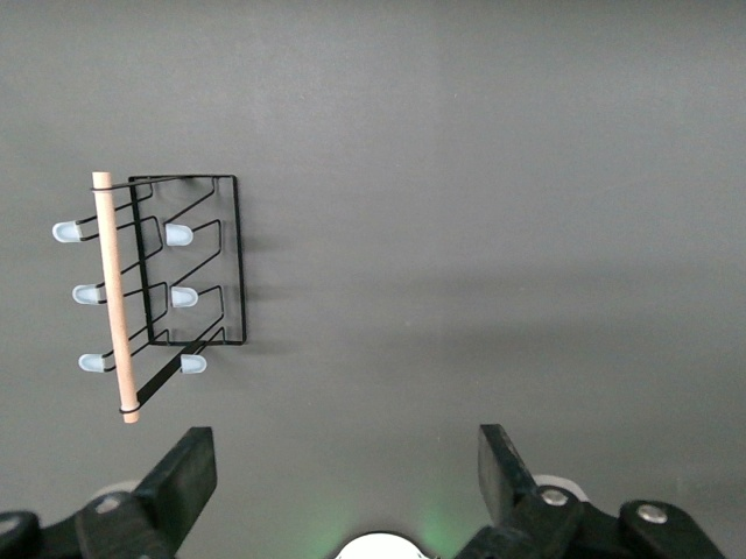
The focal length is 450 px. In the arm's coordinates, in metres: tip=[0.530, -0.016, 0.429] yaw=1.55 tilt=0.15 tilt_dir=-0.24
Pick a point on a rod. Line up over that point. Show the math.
Rod: at (101, 179)
Going straight down, the gripper lands at: (379, 254)
Gap right in the picture ≈ -0.193 m
Gap up in the picture ≈ 0.100 m
Picture right, in the arm's axes = (cos(yaw), sin(yaw)) = (cos(1.55), sin(1.55)) = (0.021, 1.000)
Picture up, in the arm's axes = (-sin(yaw), cos(yaw)) = (-1.000, 0.021)
Move = gap right × picture right + gap up × picture up = -0.193 × (0.021, 1.000) + 0.100 × (-1.000, 0.021) = (-0.104, -0.191) m
New position = tip + move = (0.530, -0.016) + (-0.104, -0.191) = (0.426, -0.207) m
Distance to move = √((-0.104)² + (-0.191)²) = 0.217 m
Already lined up (within 0.02 m)? 0.217 ≥ 0.02, so no
